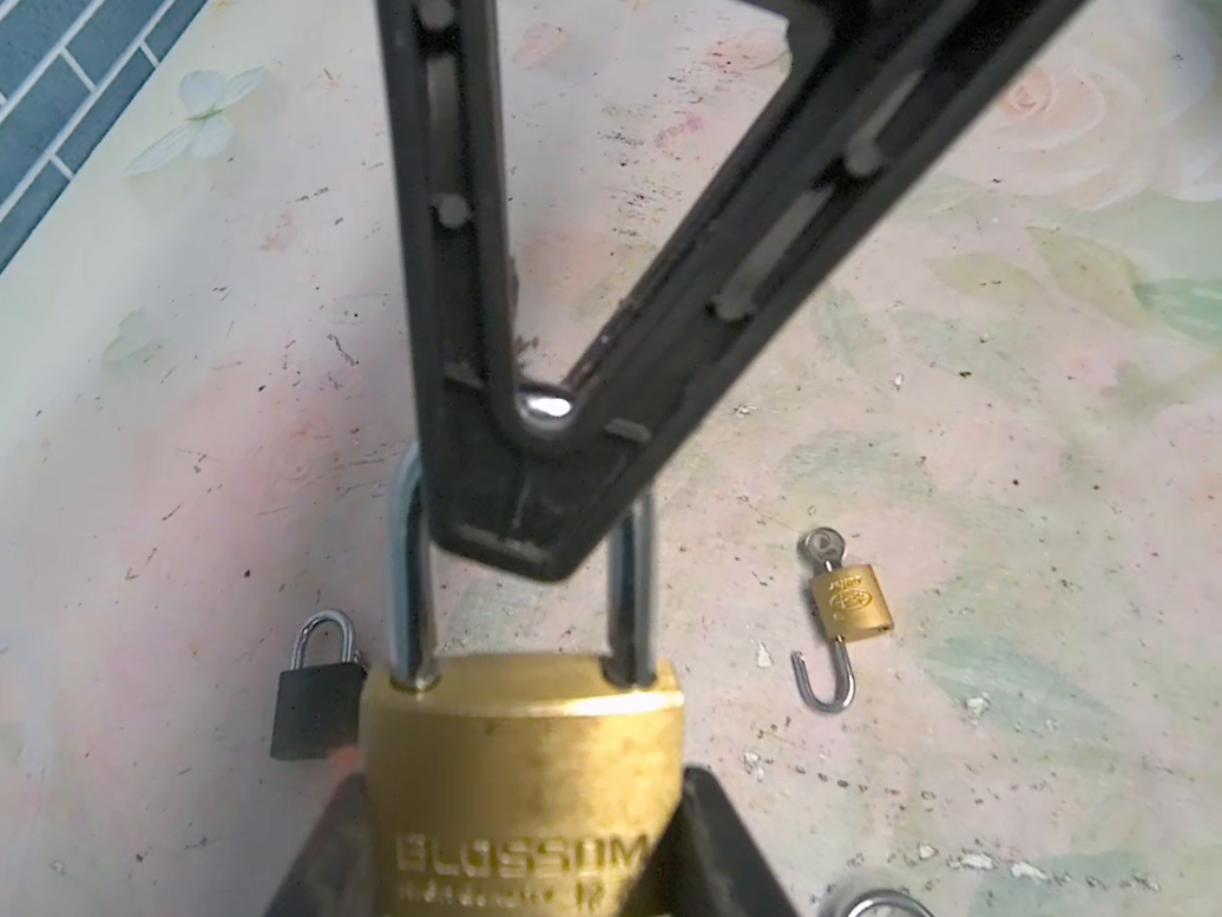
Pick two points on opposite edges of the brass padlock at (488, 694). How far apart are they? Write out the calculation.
Real size ≈ 3.5 cm
Edge pixels: (371, 681), (682, 716)
Size in pixels = √((682 − 371)² + (716 − 681)²) = 313 px
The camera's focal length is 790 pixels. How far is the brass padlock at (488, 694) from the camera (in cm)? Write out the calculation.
Distance from the camera = focal length × real size / size in pixels = 790 × 3.5 / 313 = 8.8 cm
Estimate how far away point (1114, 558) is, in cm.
25.3
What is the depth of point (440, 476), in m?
0.08
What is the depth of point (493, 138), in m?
0.07
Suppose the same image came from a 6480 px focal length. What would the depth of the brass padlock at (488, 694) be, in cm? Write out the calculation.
Distance from the camera = focal length × real size / size in pixels = 6480 × 3.5 / 313 = 72.5 cm
